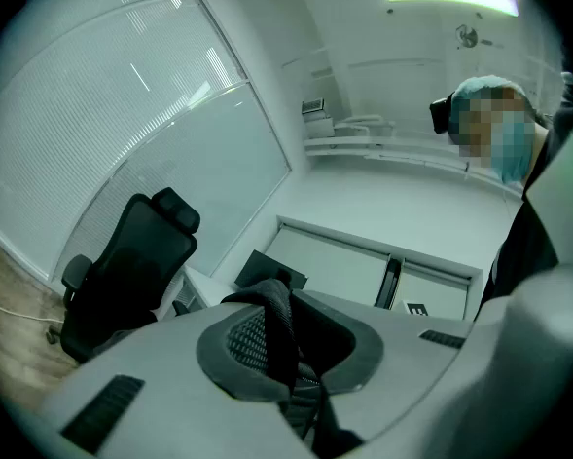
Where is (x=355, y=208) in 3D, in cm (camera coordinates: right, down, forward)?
(80.1, -24.3, 160.5)

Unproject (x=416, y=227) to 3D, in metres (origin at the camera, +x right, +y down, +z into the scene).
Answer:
(1.298, -0.003, 1.193)

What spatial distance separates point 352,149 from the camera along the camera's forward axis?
69.10 inches

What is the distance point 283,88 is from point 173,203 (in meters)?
1.88

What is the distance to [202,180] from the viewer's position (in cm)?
111.5

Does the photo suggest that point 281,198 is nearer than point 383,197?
No

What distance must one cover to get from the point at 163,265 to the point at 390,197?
7.316 feet

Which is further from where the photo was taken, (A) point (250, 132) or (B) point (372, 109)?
(B) point (372, 109)

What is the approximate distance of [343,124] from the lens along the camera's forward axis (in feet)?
5.60

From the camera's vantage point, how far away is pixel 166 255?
806 millimetres

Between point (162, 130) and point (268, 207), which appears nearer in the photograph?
point (162, 130)

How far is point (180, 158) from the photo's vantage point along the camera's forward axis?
2.992 feet

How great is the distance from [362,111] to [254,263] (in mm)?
2741

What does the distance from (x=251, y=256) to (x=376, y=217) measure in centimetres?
136.1

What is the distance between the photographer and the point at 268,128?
1.48 metres

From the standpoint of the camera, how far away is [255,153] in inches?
57.49

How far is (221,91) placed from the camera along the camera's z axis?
0.93 m

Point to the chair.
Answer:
(128, 266)
